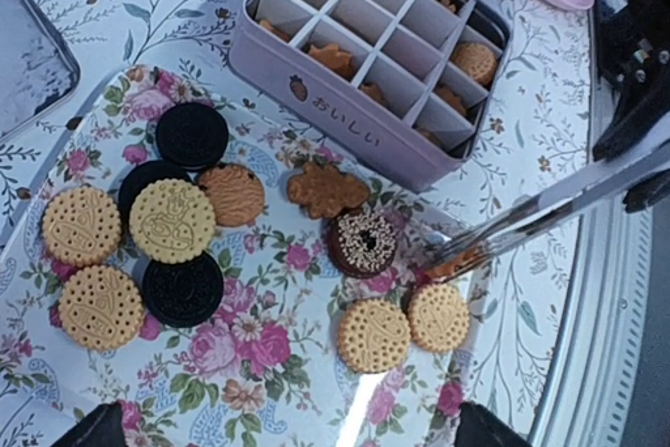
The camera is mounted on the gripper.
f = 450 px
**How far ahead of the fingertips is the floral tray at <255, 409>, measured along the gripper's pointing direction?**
10.3 cm

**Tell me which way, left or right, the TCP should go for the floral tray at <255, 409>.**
left

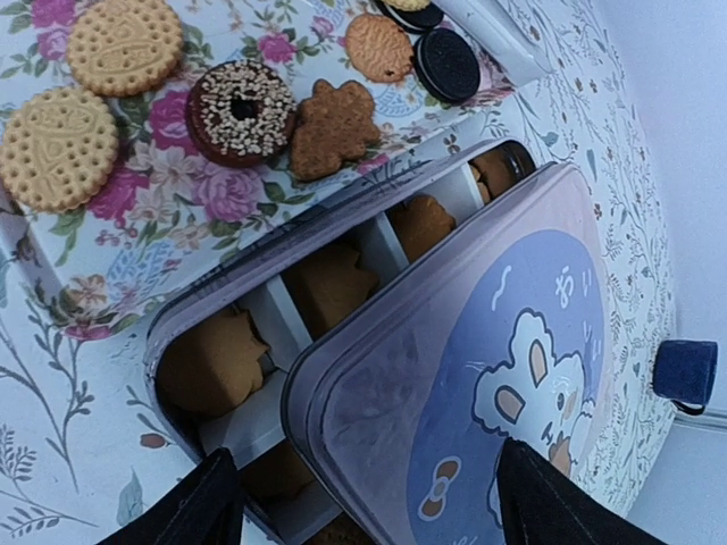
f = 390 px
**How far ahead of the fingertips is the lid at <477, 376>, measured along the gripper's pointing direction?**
3.2 cm

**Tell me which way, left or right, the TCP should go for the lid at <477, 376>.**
right

